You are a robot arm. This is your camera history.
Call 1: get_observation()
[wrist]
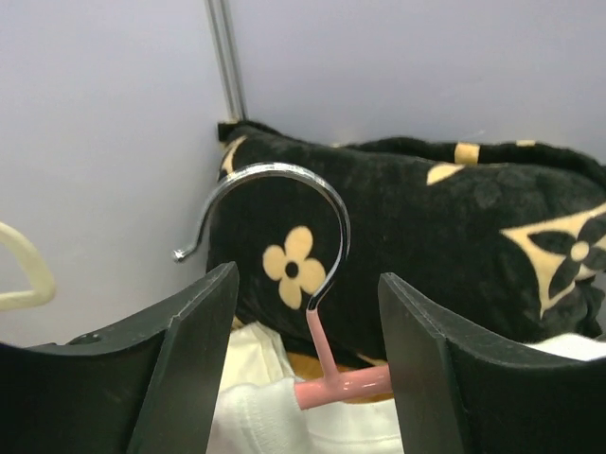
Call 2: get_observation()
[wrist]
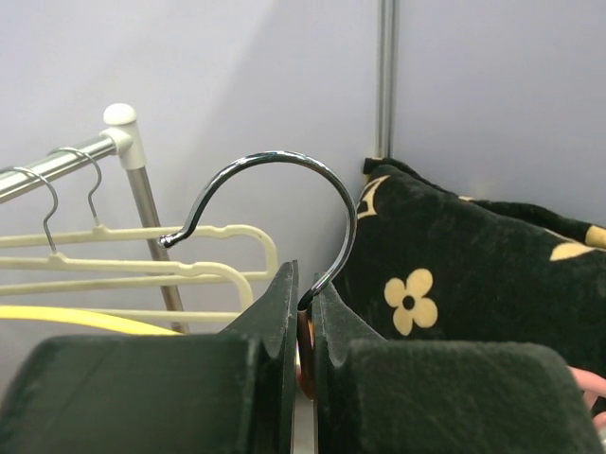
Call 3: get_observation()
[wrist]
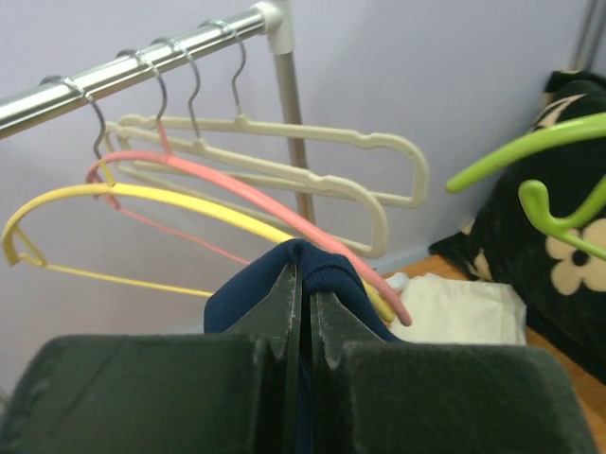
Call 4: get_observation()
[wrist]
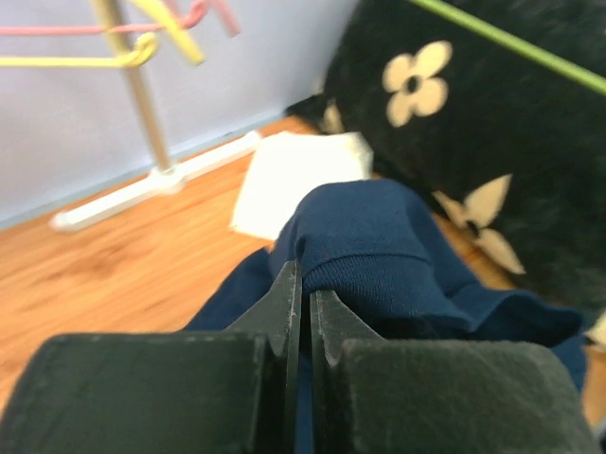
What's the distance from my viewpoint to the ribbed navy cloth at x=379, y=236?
around 13.8 cm

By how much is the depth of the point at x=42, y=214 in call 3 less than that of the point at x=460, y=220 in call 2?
9.5 cm

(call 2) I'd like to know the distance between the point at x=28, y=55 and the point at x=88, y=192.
around 18.0 cm

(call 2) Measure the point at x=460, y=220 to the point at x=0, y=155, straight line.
around 66.3 cm

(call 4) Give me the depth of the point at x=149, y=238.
around 58.8 cm

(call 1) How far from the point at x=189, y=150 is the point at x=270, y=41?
around 24.8 cm

